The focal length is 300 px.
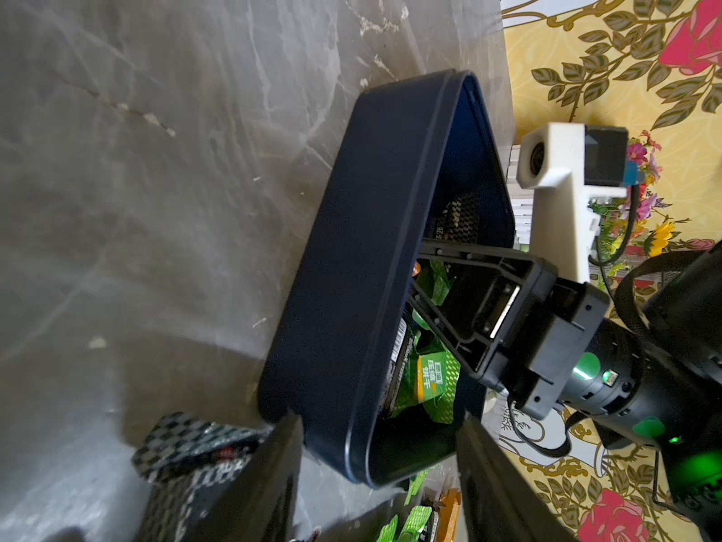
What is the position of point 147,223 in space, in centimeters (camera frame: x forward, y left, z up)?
(9.9, 6.8, 1.4)

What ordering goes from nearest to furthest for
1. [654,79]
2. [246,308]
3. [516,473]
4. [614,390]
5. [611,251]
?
[516,473] → [246,308] → [614,390] → [654,79] → [611,251]

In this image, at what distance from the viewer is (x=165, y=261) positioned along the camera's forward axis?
0.104 meters

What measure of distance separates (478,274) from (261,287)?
0.122 m

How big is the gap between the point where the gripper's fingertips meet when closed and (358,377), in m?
0.021

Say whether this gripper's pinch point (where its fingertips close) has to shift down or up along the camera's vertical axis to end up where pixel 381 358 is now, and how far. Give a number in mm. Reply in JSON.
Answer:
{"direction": "up", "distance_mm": 17}

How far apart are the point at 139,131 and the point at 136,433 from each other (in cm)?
9.1

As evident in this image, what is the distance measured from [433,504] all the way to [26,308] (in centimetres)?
37.7

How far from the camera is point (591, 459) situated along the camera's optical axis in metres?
0.644

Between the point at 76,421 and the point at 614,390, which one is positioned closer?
the point at 76,421

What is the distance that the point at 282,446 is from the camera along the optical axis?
0.274ft

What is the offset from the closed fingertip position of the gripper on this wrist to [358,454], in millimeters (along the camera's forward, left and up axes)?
(14, 5, -13)

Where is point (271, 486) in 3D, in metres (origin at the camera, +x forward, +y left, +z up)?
(0.076, 0.022, -0.049)

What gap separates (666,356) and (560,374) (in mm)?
82

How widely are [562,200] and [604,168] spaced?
2.5 centimetres

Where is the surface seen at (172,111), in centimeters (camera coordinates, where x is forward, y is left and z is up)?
(10.0, 6.1, 4.9)

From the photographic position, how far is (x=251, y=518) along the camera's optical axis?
0.067 m

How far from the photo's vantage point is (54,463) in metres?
0.090

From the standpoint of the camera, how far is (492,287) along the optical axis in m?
0.163

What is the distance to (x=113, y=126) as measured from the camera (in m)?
0.089

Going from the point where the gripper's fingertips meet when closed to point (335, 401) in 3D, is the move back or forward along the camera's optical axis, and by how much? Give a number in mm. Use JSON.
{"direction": "forward", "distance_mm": 20}

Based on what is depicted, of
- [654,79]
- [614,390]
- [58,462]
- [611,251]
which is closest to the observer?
[58,462]

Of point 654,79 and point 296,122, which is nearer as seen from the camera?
point 296,122

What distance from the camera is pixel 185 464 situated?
10.5 cm

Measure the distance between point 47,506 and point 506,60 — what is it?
21.20 inches

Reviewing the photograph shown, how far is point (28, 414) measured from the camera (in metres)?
0.084

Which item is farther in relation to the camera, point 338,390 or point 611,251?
point 611,251
